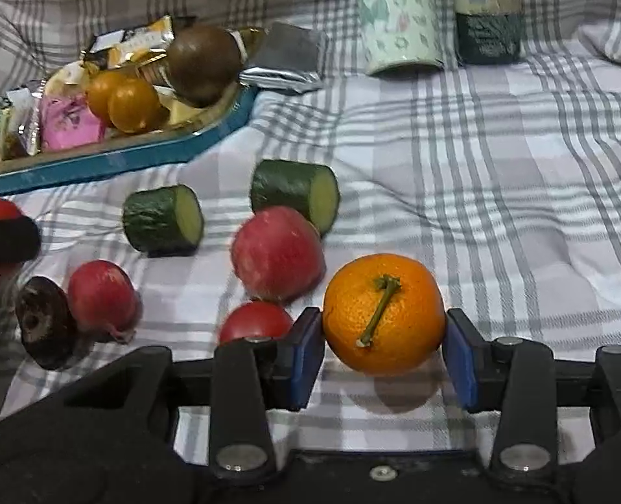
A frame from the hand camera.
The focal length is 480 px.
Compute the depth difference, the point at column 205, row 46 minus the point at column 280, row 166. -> 92 millimeters
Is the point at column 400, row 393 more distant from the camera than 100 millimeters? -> yes
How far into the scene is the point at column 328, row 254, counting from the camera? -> 243 millimeters
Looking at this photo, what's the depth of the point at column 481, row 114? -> 289 millimeters
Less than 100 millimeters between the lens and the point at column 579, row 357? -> no
